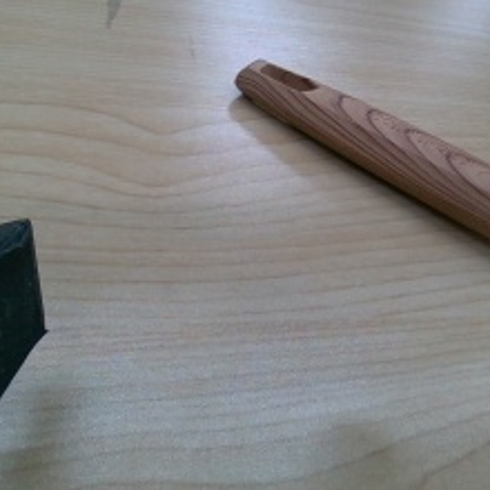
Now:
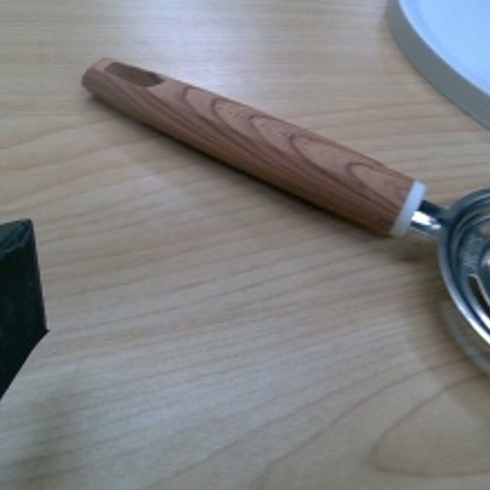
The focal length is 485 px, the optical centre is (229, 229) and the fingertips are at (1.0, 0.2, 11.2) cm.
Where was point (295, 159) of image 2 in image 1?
[452, 177]
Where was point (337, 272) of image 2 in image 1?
[484, 294]
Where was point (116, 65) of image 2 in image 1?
[270, 68]
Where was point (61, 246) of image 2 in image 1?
[218, 232]
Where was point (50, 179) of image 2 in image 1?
[205, 168]
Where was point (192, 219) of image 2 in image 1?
[339, 223]
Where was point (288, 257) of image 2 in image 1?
[433, 273]
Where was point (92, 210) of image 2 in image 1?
[244, 203]
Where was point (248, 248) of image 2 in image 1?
[395, 258]
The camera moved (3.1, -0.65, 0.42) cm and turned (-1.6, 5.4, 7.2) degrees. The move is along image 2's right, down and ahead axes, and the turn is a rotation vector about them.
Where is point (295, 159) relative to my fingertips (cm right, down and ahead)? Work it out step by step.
In image 1: (452, 177)
Lens distortion: small
Without the rotation = (452, 177) rotated by (1.6, -5.4, -7.2) degrees = (391, 142)
Parallax in x = 391 - 295 = 96 px
Pixels from centre = 391 - 229 = 162 px
Depth = (focal length * move right - pixels from centre * move ahead) / parallax = (485 * 3.1 - 162 * 0.42) / 96 = (1503.5 - 68.04) / 96 = 1435.46 / 96 = 15.0 cm
Right of the camera = (x - centre x) * depth / focal length = (295 - 229) * 15.0 / 485 = 2.0 cm
Down from the camera = (y - centre y) * depth / focal length = (159 - 229) * 15.0 / 485 = -2.2 cm
Offset = (right, down, depth) - fingertips = (2.0, -2.2, 15.0) - (1.0, 0.2, 11.2) = (1.0, -2.4, 3.8) cm
Between the fingers? no
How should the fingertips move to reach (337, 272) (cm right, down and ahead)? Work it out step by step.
In image 1: (484, 294)
Lens distortion: small
Without the rotation = (484, 294) rotated by (1.6, -5.4, -7.2) degrees = (433, 250)
Parallax in x = 433 - 337 = 96 px
Pixels from centre = 433 - 229 = 204 px
Depth = (focal length * move right - pixels from centre * move ahead) / parallax = (485 * 3.1 - 204 * 0.42) / 96 = (1503.5 - 85.68) / 96 = 1417.82 / 96 = 14.8 cm
Right of the camera = (x - centre x) * depth / focal length = (337 - 229) * 14.8 / 485 = 3.3 cm
Down from the camera = (y - centre y) * depth / focal length = (272 - 229) * 14.8 / 485 = 1.3 cm
Offset = (right, down, depth) - fingertips = (3.3, 1.3, 14.8) - (1.0, 0.2, 11.2) = (2.3, 1.1, 3.6) cm
Between the fingers? no
